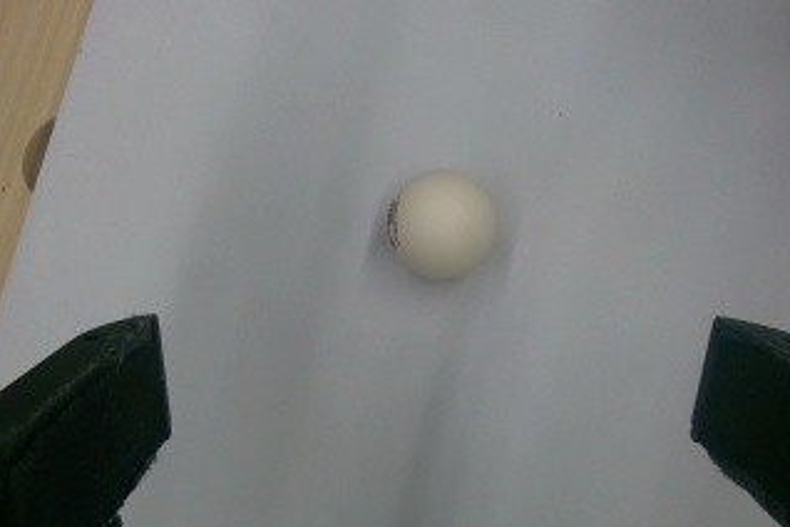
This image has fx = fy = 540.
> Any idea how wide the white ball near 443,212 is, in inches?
Approximately 1.5 inches.
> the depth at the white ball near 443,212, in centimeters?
Somewhere near 18.7 centimeters.
